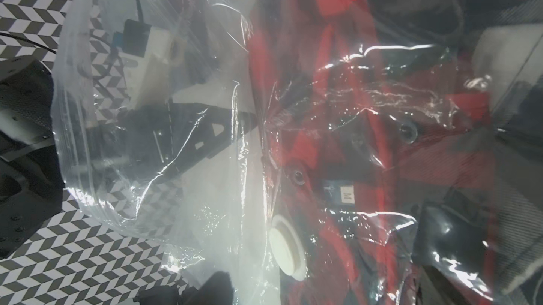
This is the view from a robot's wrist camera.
In camera coordinates, the red-and-black checked shirt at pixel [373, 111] has a depth of 13.5 centimeters.
In the wrist camera frame, the gripper points at the red-and-black checked shirt by going up.
The side offset from the fingertips to the red-and-black checked shirt works out to 3.6 centimeters to the right.
